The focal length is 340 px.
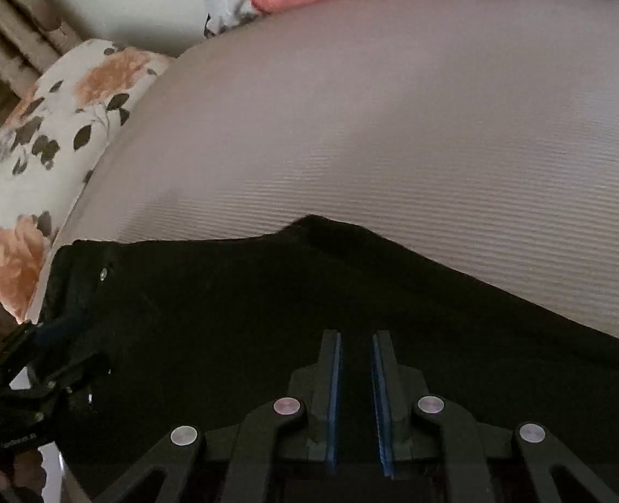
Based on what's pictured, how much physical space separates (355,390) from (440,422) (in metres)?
0.06

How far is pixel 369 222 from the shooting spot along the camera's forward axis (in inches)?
7.06

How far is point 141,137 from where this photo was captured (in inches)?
17.03

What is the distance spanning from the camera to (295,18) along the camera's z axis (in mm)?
374

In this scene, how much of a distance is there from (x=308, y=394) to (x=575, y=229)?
13.8 centimetres

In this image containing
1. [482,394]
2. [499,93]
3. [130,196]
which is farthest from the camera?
[130,196]

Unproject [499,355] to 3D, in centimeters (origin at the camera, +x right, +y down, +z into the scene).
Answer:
(7.3, 4.1, 11.0)

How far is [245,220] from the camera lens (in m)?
0.23

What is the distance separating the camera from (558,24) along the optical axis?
174mm

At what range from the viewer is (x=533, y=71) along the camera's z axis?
168 mm

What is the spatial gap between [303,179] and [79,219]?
1.406ft

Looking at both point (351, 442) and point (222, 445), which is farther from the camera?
point (351, 442)

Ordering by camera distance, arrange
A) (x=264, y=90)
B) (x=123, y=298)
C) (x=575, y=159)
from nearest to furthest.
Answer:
1. (x=575, y=159)
2. (x=123, y=298)
3. (x=264, y=90)

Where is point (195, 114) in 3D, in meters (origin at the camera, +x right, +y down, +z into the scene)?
(-0.141, -0.163, 0.364)

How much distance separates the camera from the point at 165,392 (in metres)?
0.17

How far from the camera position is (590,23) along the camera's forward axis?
0.16 m

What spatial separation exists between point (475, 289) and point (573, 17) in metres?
0.28

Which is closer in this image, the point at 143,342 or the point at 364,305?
the point at 364,305

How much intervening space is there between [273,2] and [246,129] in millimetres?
284

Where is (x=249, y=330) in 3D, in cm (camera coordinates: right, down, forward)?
(-3.0, 3.9, 16.2)

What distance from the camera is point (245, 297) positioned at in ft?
0.56

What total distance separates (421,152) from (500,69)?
0.315 feet
